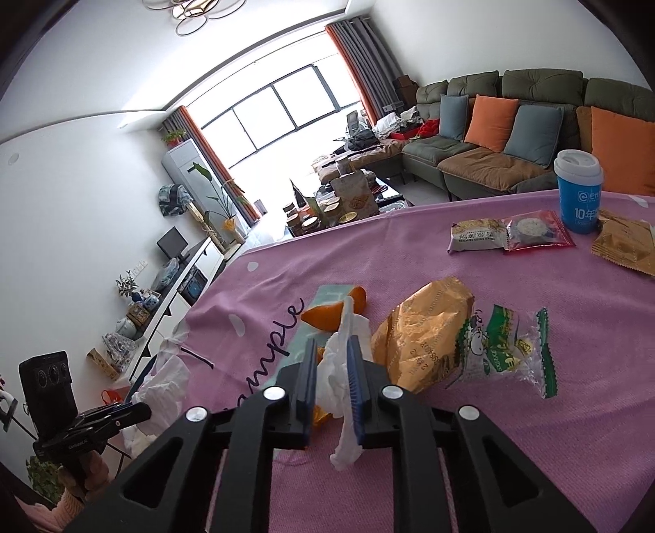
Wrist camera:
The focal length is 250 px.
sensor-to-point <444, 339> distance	13 centimeters
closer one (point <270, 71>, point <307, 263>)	Point <307, 263>
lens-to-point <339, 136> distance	435 centimeters
